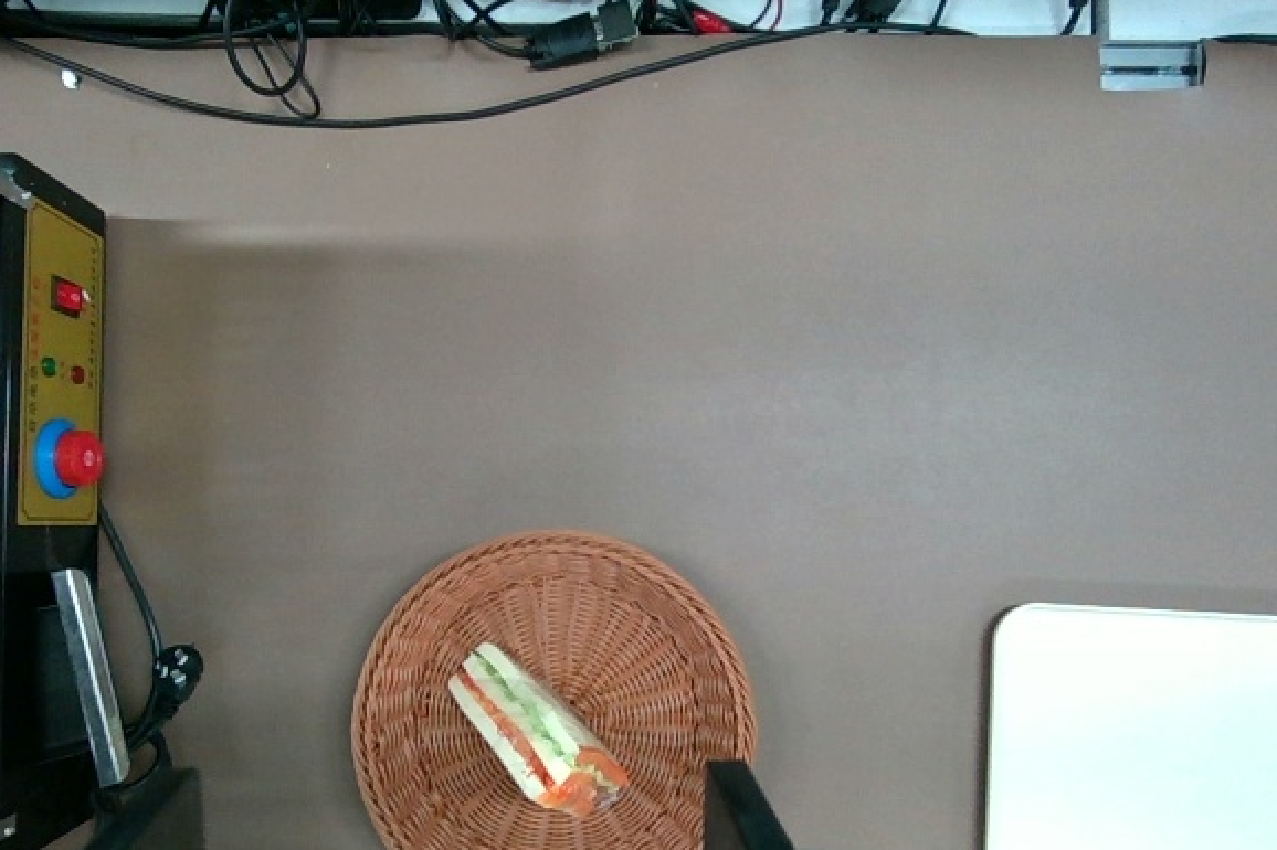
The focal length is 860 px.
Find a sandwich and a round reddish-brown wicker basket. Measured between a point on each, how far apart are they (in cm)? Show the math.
Sandwich: at (537, 729), depth ≈ 57.2 cm
Round reddish-brown wicker basket: at (659, 643), depth ≈ 66.4 cm
Offset in the image plane ≈ 9.8 cm
Depth offset = 66.4 - 57.2 = 9.2 cm
Straight-line distance = √(offset in the image plane² + depth offset²) = √(9.8² + 9.2²) = 13.4 cm
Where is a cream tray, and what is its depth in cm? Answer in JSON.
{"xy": [1132, 776], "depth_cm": 66.8}
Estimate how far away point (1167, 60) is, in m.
0.700
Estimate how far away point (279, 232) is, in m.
0.699
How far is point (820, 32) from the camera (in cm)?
70.2
